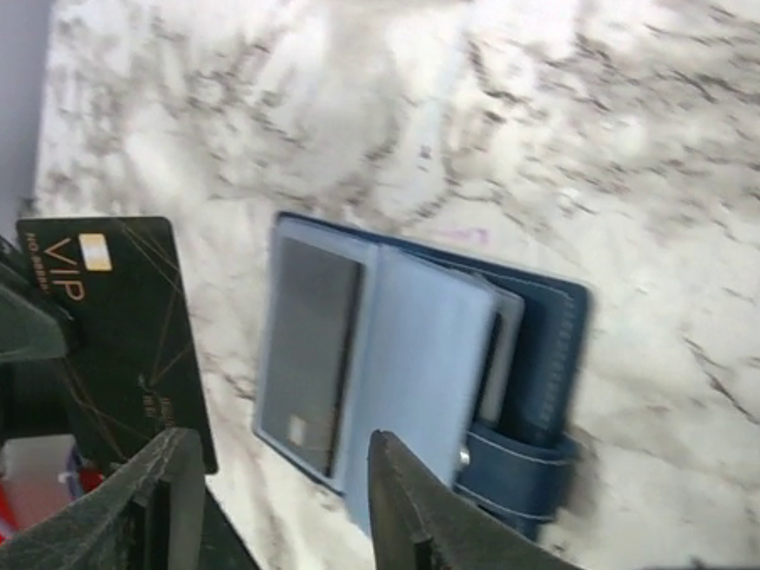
Which side of the wallet at (380,323), left or right from the camera's view, is farther from the black VIP credit card at (103,259) for a hand to reach in?
1) right
2) left
1) right
Would a small pan to the left move the black VIP credit card at (103,259) closer to the edge of the picture?
1) no
2) yes
1) no
